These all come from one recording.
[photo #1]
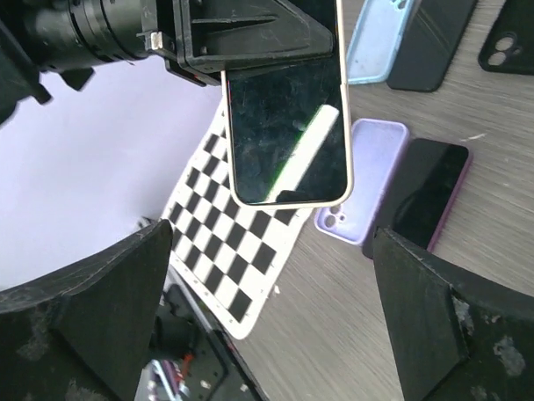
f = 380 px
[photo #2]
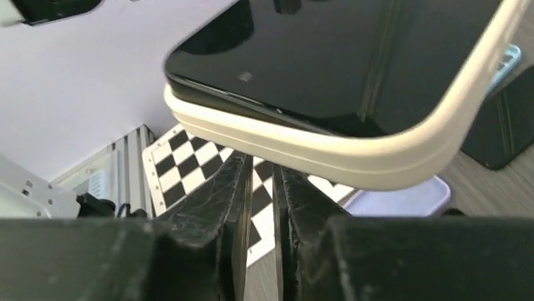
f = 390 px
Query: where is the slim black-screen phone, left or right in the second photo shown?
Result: right
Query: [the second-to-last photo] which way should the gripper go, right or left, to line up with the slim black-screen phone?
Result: right
